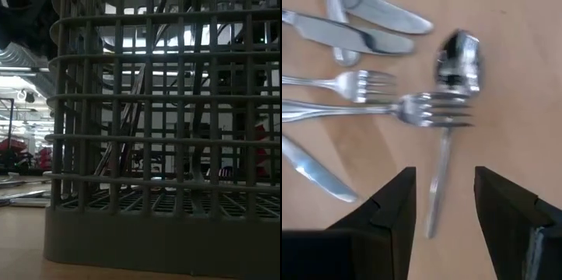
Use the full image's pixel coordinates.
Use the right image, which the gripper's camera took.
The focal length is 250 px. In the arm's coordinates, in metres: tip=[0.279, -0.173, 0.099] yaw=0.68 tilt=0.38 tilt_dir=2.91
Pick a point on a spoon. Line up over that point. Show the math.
Spoon: pixel (457, 63)
Going straight down, the gripper lands at: (464, 153)
Error right in the picture ≈ -0.004 m
Error up in the picture ≈ 0.069 m
Picture right, in the arm's axes = (cos(yaw), sin(yaw)) = (cos(0.68), sin(0.68)) = (0.778, 0.629)
Picture up, in the arm's axes = (-sin(yaw), cos(yaw)) = (-0.629, 0.778)
Move = error right × picture right + error up × picture up = -0.004 × (0.778, 0.629) + 0.069 × (-0.629, 0.778) = (-0.047, 0.051) m
Target = tip + move = (0.279, -0.173) + (-0.047, 0.051) = (0.232, -0.122) m
Distance to move = √((-0.047)² + 0.051²) = 0.069 m
Lined up already (within 0.02 m)? 0.069 ≥ 0.02, so no
